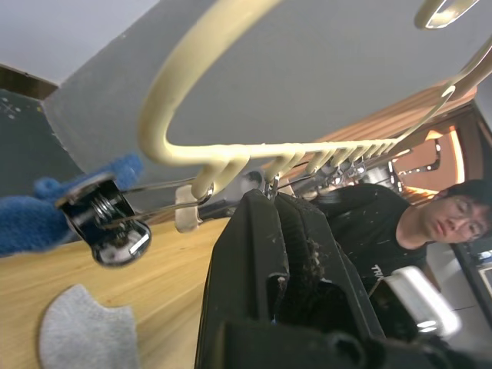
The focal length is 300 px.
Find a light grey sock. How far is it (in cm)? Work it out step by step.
Pixel: (84, 334)
Edges: (41, 326), (134, 326)
Apparent span = 134 − 41 = 93 px
Physical span ≈ 8.8 cm
Distance = focal length × physical span / apparent span = 300 × 8.8 / 93 = 28.4 cm
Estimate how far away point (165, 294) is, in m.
0.380
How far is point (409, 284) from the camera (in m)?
0.168
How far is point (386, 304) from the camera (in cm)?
17.6
